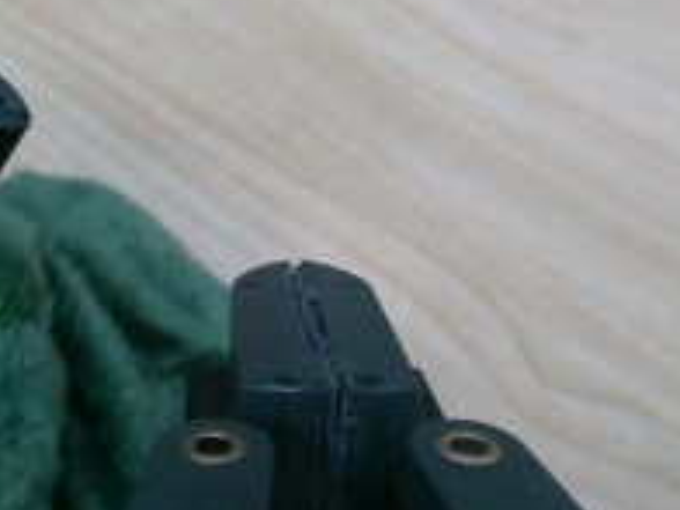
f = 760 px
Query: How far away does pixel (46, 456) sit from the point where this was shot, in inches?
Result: Roughly 3 in from the viewpoint.
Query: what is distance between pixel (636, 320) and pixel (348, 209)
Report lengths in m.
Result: Just about 0.08 m.
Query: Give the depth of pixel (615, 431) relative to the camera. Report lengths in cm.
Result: It's about 18 cm away.
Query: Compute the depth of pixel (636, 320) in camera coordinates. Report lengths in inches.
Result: I'd say 8 in.
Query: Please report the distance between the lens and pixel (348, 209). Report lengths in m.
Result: It's roughly 0.23 m from the lens.
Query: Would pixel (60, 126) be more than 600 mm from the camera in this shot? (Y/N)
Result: N
